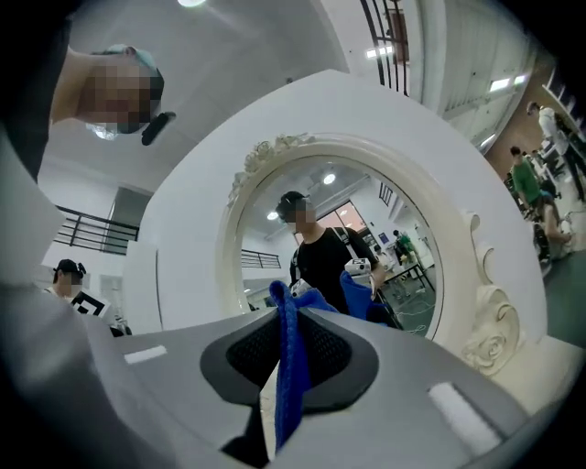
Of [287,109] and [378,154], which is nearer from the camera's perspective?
[378,154]

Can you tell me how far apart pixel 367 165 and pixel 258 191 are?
1.009ft

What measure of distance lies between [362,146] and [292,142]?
17.3 cm

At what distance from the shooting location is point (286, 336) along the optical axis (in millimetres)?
86

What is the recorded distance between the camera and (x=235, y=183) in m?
0.376

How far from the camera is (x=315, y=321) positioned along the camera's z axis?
0.081m

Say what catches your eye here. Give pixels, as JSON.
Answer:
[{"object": "cloth", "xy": [289, 366]}]

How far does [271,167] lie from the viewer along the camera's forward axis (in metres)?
0.367

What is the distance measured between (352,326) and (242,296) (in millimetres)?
361

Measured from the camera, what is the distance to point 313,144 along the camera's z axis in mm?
292

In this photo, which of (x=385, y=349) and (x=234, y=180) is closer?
(x=385, y=349)

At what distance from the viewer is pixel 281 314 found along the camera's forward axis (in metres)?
0.097

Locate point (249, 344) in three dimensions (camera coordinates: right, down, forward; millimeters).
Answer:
(-23, 57, 61)

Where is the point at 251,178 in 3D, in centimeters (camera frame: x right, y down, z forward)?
(-11.7, -17.1, 37.2)

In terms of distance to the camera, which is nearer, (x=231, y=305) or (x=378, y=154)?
(x=378, y=154)

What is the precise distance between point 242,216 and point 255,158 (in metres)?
0.174

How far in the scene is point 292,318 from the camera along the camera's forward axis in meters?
0.094

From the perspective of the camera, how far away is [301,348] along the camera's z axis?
0.084 metres
